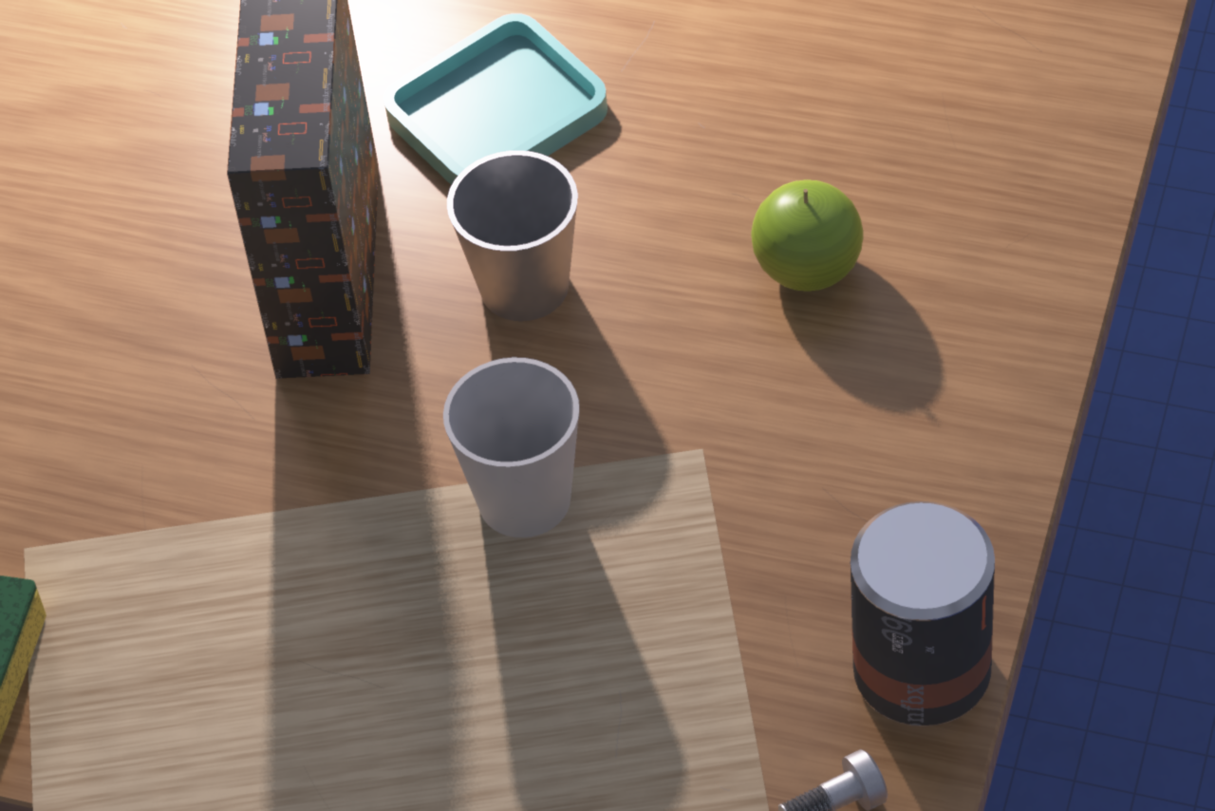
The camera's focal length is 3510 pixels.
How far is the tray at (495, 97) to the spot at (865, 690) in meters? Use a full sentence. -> The distance from the tray at (495, 97) to the spot at (865, 690) is 0.5 meters.
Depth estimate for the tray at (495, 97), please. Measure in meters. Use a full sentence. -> In camera coordinates, the tray at (495, 97) has a depth of 2.2 meters.
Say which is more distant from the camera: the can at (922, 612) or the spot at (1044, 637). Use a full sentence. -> Seen from the camera, of the can at (922, 612) and the spot at (1044, 637) the further one is the spot at (1044, 637).
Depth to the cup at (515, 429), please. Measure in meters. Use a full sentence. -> The cup at (515, 429) has a depth from the camera of 2.0 meters.
